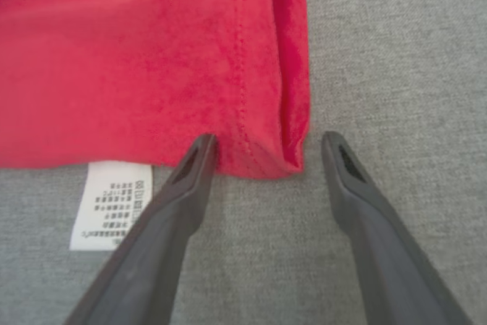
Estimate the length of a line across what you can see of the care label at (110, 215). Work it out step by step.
Physical size ~ 3.2 cm
Edges: (102, 250), (124, 162)
Size in the image = sqrt((124 - 102)**2 + (250 - 162)**2) = 91 px
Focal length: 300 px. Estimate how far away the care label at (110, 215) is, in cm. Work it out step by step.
Distance from the camera = focal length * physical size / size in the image = 300 * 3.2 / 91 = 10.5 cm
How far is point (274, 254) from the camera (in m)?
0.098
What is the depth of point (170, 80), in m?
0.113
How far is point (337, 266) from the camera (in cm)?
9.5
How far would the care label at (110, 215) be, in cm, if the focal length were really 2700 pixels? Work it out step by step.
Distance from the camera = focal length * physical size / size in the image = 2700 * 3.2 / 91 = 94.9 cm
